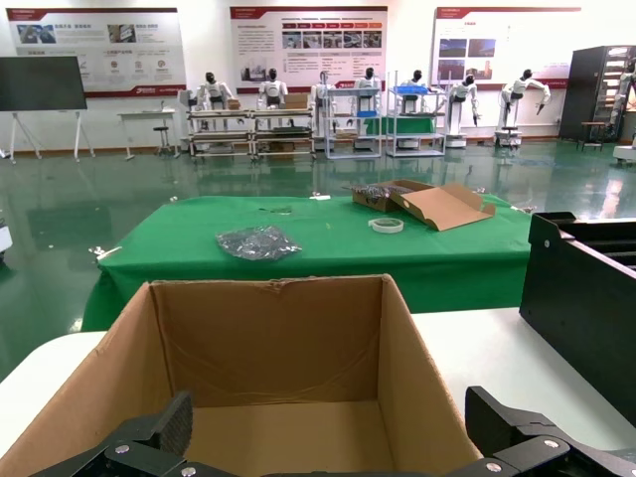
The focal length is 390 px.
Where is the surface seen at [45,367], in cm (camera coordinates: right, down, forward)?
(-34.8, 16.8, 49.7)

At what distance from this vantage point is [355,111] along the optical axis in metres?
6.36

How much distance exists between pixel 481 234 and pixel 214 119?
6.28m

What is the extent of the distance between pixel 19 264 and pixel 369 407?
3.31 metres

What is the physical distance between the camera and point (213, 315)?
397 millimetres

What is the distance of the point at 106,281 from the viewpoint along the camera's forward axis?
859 mm

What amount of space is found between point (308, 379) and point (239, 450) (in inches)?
3.84

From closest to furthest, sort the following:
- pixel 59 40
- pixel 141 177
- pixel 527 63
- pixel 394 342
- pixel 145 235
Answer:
pixel 394 342 → pixel 145 235 → pixel 141 177 → pixel 59 40 → pixel 527 63

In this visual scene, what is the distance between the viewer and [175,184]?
16.139 ft

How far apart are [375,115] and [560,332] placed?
239.14 inches

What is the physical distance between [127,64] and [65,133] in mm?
1530

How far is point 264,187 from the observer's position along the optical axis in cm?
462.4

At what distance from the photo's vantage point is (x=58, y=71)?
18.576 ft

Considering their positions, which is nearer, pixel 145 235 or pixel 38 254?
pixel 145 235

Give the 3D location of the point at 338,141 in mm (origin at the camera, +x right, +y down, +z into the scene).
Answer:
(392, -1625, 6670)

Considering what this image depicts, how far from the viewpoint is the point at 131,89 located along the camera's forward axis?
628.9 cm

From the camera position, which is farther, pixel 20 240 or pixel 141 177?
pixel 141 177

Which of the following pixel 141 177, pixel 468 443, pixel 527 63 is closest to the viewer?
pixel 468 443

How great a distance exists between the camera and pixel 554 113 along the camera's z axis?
7.07 m

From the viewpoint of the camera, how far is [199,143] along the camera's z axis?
661.6cm

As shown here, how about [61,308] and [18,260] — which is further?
[18,260]

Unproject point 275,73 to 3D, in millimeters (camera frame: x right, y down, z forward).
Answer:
(-698, -2882, 6843)

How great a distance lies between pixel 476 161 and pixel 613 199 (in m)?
2.19
